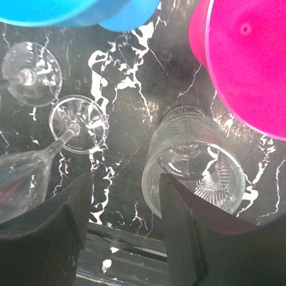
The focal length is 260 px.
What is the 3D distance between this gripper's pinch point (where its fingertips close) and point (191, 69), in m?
0.152

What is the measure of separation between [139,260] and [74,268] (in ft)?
0.928

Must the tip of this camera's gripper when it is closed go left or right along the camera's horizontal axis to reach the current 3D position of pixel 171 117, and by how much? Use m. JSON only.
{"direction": "right", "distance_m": 0.041}

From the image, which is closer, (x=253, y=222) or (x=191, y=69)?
(x=191, y=69)

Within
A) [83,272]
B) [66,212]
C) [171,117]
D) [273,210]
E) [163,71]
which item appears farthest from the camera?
[83,272]

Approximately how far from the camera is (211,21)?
0.292 ft

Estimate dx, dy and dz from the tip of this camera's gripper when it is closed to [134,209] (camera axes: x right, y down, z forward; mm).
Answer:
(5, 65, 177)

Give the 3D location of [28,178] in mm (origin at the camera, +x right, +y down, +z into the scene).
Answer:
(-76, 23, 165)

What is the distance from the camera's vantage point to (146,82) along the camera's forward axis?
0.263 m

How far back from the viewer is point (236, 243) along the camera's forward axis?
4.6cm

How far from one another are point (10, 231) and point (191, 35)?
0.751ft

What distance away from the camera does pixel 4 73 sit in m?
0.273

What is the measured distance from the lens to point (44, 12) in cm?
10.7

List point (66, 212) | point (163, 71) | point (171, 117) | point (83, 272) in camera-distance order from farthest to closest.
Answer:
point (83, 272) > point (163, 71) > point (171, 117) > point (66, 212)

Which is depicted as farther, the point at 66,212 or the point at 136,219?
the point at 136,219

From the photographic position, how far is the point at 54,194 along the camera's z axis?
33.0cm

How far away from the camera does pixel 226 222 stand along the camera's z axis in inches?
3.01

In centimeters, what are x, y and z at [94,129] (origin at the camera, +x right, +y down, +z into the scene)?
(-5.5, -1.5, 28.9)

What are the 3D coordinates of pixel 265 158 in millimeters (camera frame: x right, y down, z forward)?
(130, 17, 280)

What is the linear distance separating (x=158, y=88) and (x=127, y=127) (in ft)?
0.180

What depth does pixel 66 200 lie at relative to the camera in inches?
3.85

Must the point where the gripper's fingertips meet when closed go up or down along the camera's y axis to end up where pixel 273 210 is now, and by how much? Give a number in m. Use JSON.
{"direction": "down", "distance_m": 0.059}

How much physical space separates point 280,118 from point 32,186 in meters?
0.147

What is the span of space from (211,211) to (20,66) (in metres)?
0.260

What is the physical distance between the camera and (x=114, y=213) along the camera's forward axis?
33.1 centimetres

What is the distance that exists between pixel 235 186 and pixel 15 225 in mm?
144

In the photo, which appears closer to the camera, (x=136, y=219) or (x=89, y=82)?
(x=89, y=82)
